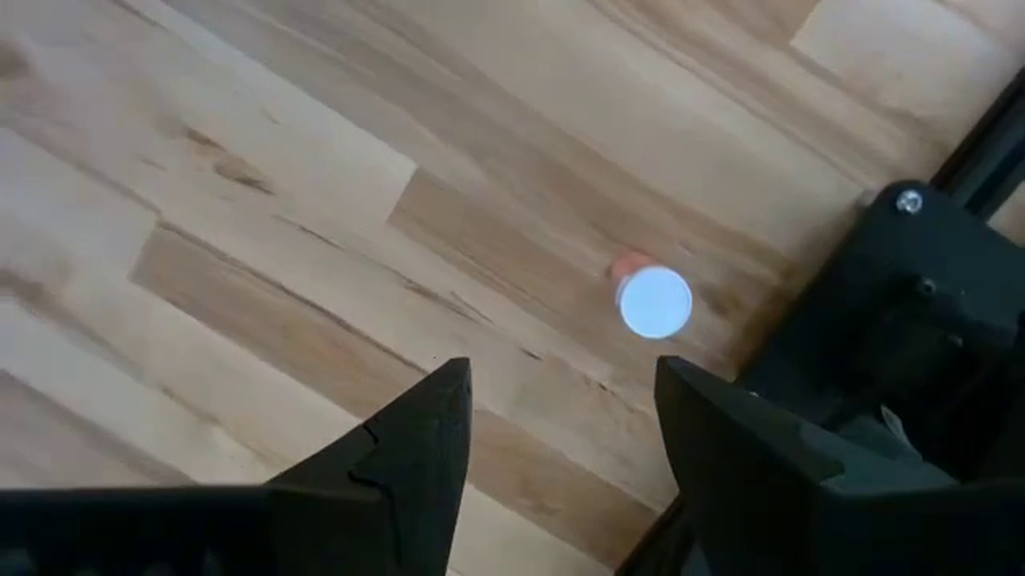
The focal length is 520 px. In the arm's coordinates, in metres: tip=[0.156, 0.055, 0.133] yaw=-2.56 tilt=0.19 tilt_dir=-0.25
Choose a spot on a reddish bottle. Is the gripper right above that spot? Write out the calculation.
Reddish bottle: pixel (652, 300)
Going straight down, the gripper lands at: (583, 259)
Gap right in the image ≈ 0.027 m
Gap up in the image ≈ -0.005 m
Image right, in the arm's axes = (cos(yaw), sin(yaw)) = (cos(-2.56), sin(-2.56)) = (-0.836, -0.549)
Image up, in the arm's axes = (-sin(yaw), cos(yaw)) = (0.549, -0.836)
Move = gap right × image right + gap up × image up = 0.027 × (-0.836, -0.549) + (-0.005) × (0.549, -0.836) = (-0.025, -0.011) m
Target = tip + move = (0.156, 0.055) + (-0.025, -0.011) = (0.131, 0.044) m
Length of the move = √((-0.025)² + (-0.011)²) = 0.027 m
Lined up (within 0.02 m)? 0.027 ≥ 0.02, so no
